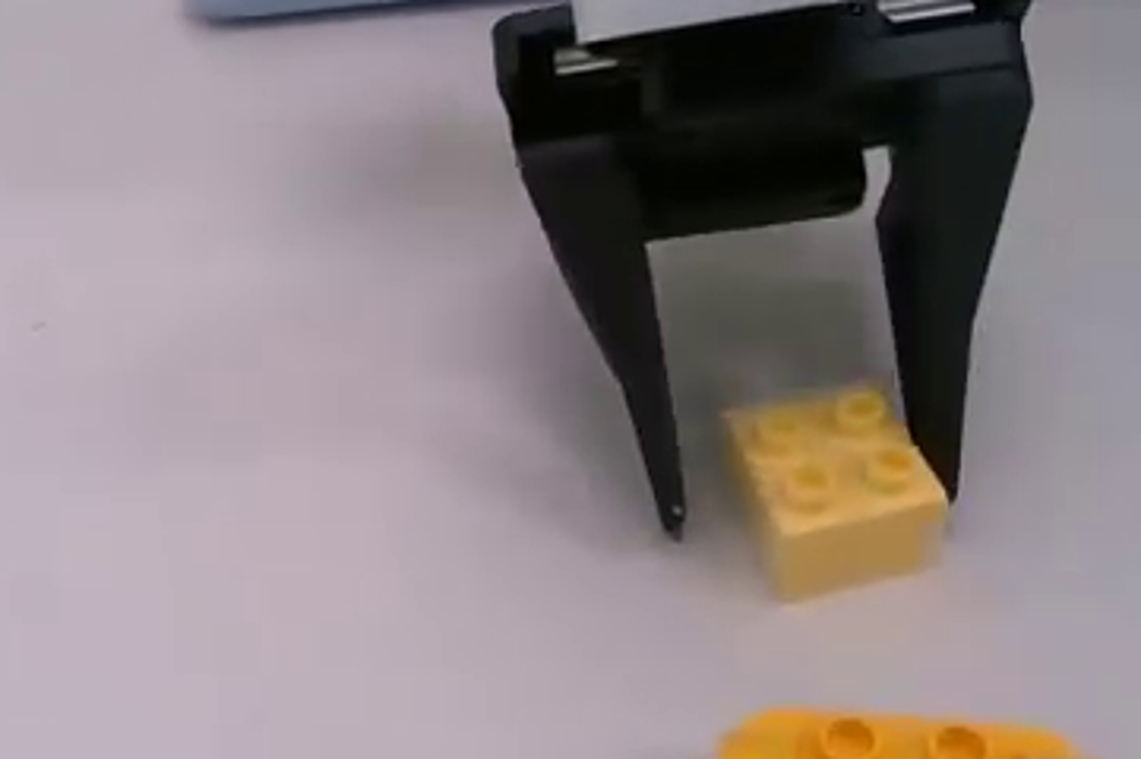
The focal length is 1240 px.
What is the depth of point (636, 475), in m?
0.271
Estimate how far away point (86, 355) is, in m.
0.335
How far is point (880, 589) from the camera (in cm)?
23.8
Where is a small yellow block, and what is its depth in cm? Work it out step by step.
Position in the image: (848, 501)
Edge pixels: (821, 400), (865, 582)
Size in the image = √((865 - 821)² + (582 - 400)²) = 187 px
Physical size ≈ 3.8 cm
Distance from the camera = focal length × physical size / size in the image = 1240 × 3.8 / 187 = 25.2 cm
